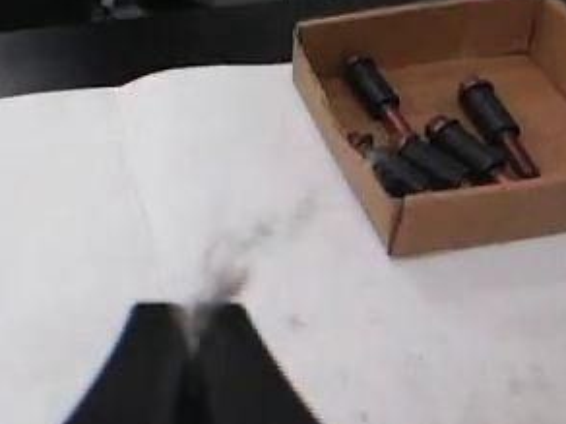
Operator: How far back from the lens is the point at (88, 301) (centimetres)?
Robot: 42.5cm
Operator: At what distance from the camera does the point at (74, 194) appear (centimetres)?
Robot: 47.3cm
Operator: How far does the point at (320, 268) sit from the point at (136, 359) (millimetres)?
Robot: 354mm
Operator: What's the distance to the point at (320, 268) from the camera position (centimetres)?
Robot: 45.2cm
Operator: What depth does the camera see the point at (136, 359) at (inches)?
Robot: 3.9in
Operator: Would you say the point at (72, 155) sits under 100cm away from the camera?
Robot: Yes
